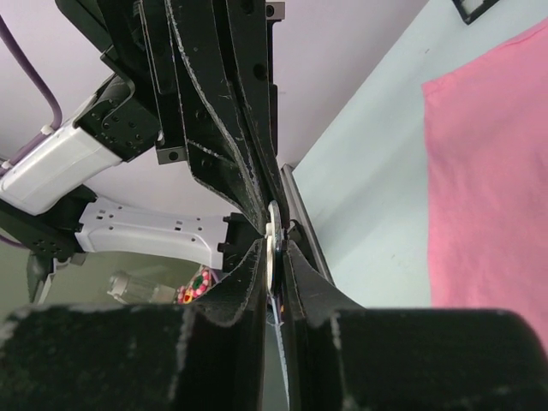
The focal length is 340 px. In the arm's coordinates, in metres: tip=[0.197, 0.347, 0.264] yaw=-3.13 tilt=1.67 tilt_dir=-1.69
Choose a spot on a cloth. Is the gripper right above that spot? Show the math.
Cloth: pixel (485, 119)
Where the gripper would land: (532, 377)
Offset right in the picture ≈ 0.095 m (as if seen from straight overhead; perspective puts the point's pixel left of the landing spot)
Offset up in the picture ≈ 0.247 m
Picture right, in the arm's axes = (cos(yaw), sin(yaw)) = (cos(-3.13), sin(-3.13)) = (-1.000, -0.012)
Picture up, in the arm's axes = (-sin(yaw), cos(yaw)) = (0.012, -1.000)
Move = offset right × picture right + offset up × picture up = 0.095 × (-1.000, -0.012) + 0.247 × (0.012, -1.000) = (-0.092, -0.248) m
Target = tip + move = (0.197, 0.347) + (-0.092, -0.248) = (0.105, 0.099) m
Length of the move = √((-0.092)² + (-0.248)²) = 0.265 m
Lined up (within 0.02 m)? 0.265 ≥ 0.02, so no
